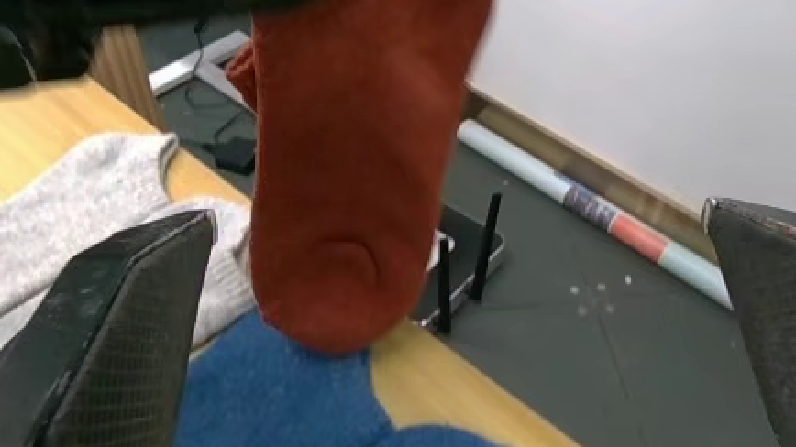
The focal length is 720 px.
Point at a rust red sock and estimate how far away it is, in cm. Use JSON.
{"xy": [356, 134], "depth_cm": 25.9}
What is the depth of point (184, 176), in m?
0.433
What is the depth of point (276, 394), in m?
0.310
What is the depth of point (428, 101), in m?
0.257
